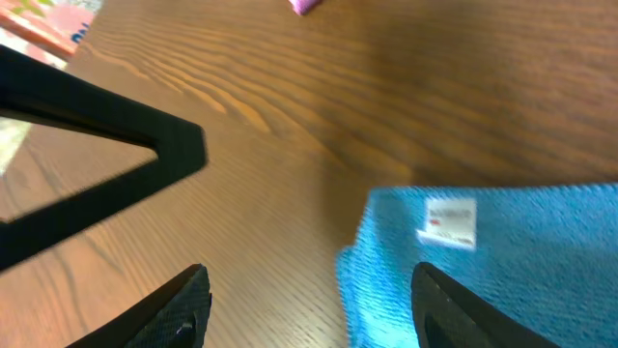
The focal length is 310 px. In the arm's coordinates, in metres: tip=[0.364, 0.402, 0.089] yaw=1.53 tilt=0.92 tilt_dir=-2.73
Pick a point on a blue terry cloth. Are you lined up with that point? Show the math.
Blue terry cloth: pixel (539, 269)
Spot straight below the gripper: (374, 290)
Offset right in the picture ~ 0.068 m
Offset up in the picture ~ 0.009 m
Picture right, in the arm's axes = (cos(yaw), sin(yaw)) = (cos(1.53), sin(1.53)) = (0.041, 0.999)
Picture up, in the arm's axes = (-sin(yaw), cos(yaw)) = (-0.999, 0.041)
Move = offset right * picture right + offset up * picture up = 0.068 * (0.041, 0.999) + 0.009 * (-0.999, 0.041) = (-0.006, 0.068) m
Target = tip + move = (0.364, 0.402) + (-0.006, 0.068) = (0.358, 0.470) m
Length of the move = sqrt((-0.006)**2 + 0.068**2) = 0.068 m
Lined up (within 0.02 m)? 0.068 >= 0.02, so no
